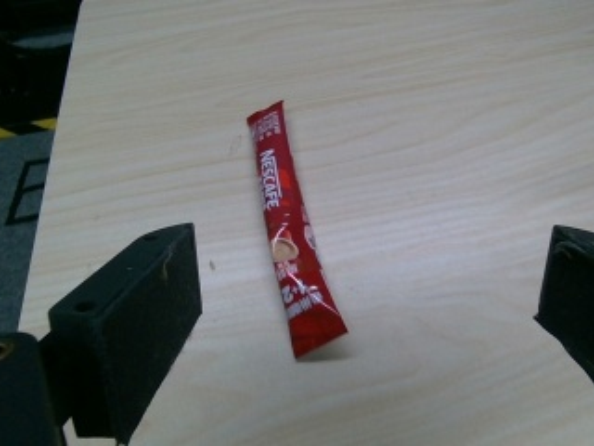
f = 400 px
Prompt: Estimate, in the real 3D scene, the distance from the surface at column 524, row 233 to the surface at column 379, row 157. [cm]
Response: 9.0

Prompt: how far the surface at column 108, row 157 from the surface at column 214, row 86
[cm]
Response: 8.4

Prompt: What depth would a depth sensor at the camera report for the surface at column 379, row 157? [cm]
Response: 23.5

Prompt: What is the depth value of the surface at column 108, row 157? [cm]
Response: 25.6

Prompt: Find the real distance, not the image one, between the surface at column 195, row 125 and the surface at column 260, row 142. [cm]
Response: 5.2

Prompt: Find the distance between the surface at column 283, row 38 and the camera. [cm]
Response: 31.0

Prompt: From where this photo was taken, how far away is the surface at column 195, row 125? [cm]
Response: 26.5

